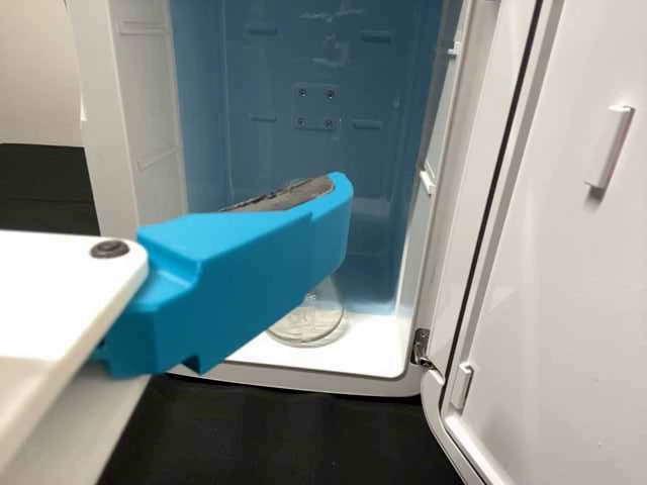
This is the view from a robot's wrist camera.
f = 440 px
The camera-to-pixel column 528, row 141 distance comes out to 9.0 inches.
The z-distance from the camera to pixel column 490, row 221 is 10.0 inches.
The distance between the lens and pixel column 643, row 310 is 7.2 inches.
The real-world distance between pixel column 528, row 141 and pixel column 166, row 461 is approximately 12.5 inches.
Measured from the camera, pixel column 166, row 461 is 12.6 inches away.
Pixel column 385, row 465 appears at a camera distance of 12.7 inches.
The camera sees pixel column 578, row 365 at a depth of 8.5 inches.
